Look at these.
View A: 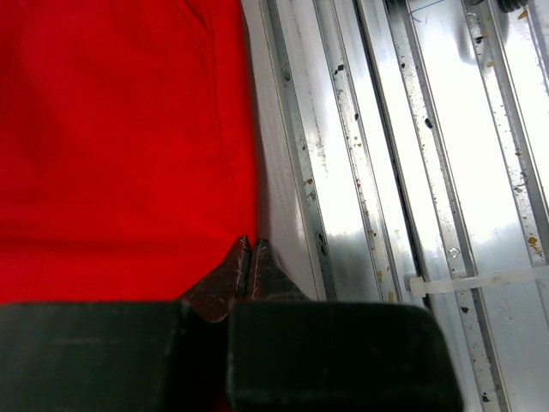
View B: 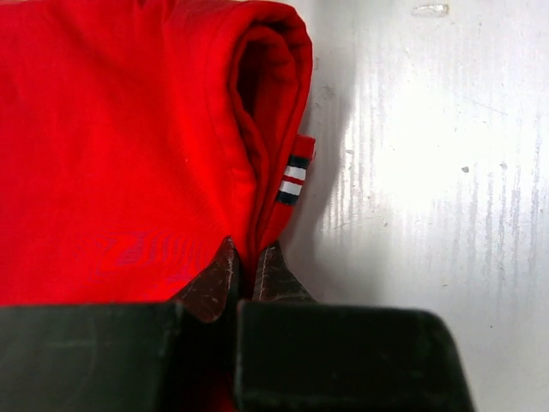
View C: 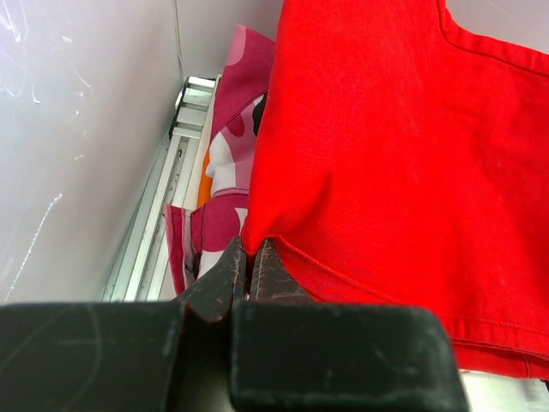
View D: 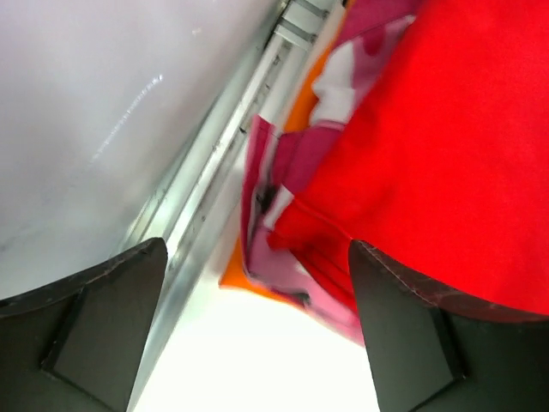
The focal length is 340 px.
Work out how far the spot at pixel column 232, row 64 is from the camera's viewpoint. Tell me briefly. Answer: About 26.4 cm.
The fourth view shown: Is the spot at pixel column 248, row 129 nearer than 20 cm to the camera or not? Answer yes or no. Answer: no
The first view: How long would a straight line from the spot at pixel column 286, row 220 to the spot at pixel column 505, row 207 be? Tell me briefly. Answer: Somewhere around 9.3 cm.
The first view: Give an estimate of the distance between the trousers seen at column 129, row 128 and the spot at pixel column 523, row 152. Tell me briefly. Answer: Just about 18.8 cm.
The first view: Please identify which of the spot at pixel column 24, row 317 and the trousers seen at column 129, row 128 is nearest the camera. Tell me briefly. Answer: The spot at pixel column 24, row 317.
